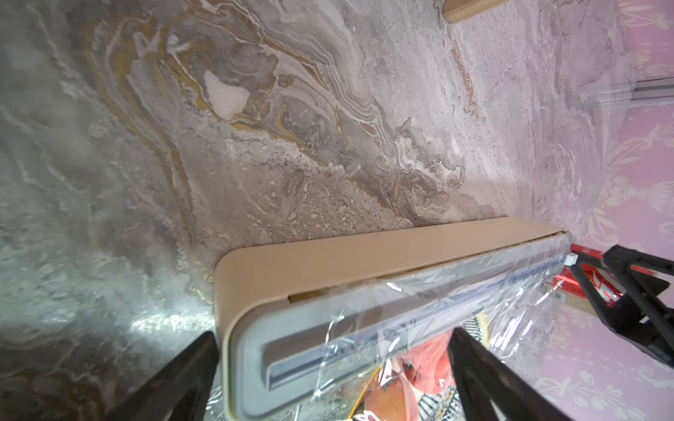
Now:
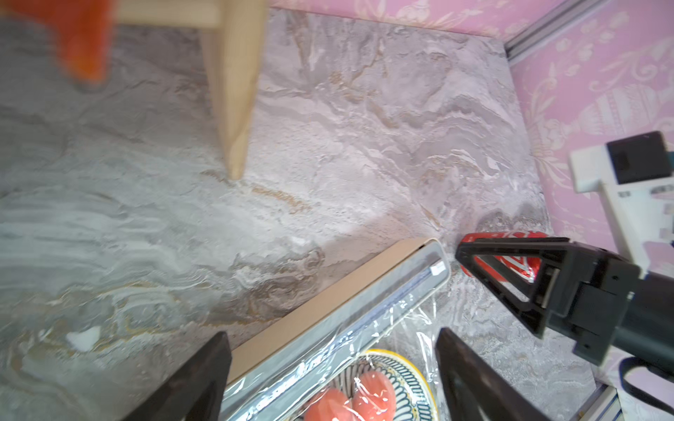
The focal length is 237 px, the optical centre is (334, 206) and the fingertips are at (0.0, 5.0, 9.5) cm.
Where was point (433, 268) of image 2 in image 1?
[568, 258]
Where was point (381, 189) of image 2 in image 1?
[523, 147]
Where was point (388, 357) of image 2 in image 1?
[478, 326]
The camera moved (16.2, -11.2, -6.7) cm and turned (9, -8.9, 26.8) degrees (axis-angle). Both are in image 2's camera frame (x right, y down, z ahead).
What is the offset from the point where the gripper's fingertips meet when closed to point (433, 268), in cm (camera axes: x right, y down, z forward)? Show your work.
Same point in image 1: (568, 258)
Lens distortion: small
Corrected for the turn = (568, 258) rotated by (-9, 8.9, -26.8) degrees = (665, 164)
Disparity in x = 665 - 433 = 232 px
Pixels from centre = 665 - 334 = 331 px
Depth = (focal length · move right - pixels from centre · move ahead) / disparity = (237 · 16.2 - 331 · (-6.7)) / 232 = (3839.4 - (-2217.7)) / 232 = 6057.1 / 232 = 26.1 cm
Right of the camera ≈ 11.0 cm
Down from the camera ≈ 6.4 cm
Offset = (right, down, depth) - fingertips = (11.0, 6.4, 26.1) - (0.0, 5.0, 9.5) = (11.0, 1.4, 16.6) cm
Would the fingertips close on that exact spot? no
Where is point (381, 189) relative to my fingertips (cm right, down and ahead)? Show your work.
Same point in image 1: (523, 147)
Lens distortion: small
Corrected for the turn = (523, 147) rotated by (-9, 8.9, -26.8) degrees = (532, 86)
Disparity in x = 532 - 381 = 151 px
Pixels from centre = 532 - 334 = 198 px
Depth = (focal length · move right - pixels from centre · move ahead) / disparity = (237 · 16.2 - 198 · (-6.7)) / 151 = (3839.4 - (-1326.6)) / 151 = 5166 / 151 = 34.2 cm
Right of the camera ≈ 6.8 cm
Down from the camera ≈ -2.3 cm
Offset = (right, down, depth) - fingertips = (6.8, -2.3, 34.2) - (0.0, 5.0, 9.5) = (6.8, -7.3, 24.7) cm
Would the fingertips close on that exact spot? no
